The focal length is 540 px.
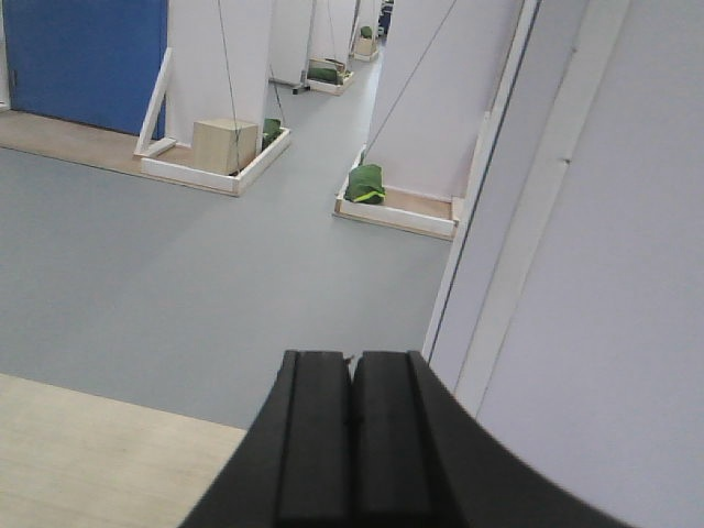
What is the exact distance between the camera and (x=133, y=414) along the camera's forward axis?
1409 millimetres

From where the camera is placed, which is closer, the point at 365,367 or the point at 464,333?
the point at 365,367

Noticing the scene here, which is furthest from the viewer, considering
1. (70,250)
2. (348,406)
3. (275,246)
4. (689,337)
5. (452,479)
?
(275,246)

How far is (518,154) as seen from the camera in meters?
0.447

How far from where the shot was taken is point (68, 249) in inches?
83.12

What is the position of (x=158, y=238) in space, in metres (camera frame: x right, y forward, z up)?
(-0.791, 2.296, 0.047)

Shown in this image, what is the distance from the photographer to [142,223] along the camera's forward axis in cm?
239.3

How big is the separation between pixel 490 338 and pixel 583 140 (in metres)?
0.201

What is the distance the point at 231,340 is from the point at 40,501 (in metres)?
0.706

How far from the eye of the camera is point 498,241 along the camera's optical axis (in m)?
0.483

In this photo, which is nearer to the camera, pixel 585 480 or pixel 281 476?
pixel 281 476

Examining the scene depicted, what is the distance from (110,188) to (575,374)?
8.450 feet

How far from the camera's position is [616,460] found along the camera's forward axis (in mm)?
562

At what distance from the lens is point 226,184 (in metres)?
2.807

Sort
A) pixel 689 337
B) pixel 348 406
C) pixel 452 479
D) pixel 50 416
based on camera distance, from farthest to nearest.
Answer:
pixel 50 416, pixel 689 337, pixel 348 406, pixel 452 479

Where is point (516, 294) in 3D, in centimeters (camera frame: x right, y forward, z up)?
(15.7, 50.3, -4.2)

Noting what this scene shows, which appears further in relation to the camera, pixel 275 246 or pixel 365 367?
pixel 275 246

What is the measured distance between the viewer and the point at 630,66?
41.1 cm

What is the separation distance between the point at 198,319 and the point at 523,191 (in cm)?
155.0

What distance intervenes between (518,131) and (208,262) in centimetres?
188.7

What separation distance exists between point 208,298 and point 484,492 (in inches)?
77.31

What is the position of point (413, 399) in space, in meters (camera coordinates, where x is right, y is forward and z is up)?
(0.012, 0.097, -0.027)

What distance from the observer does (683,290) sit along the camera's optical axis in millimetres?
479
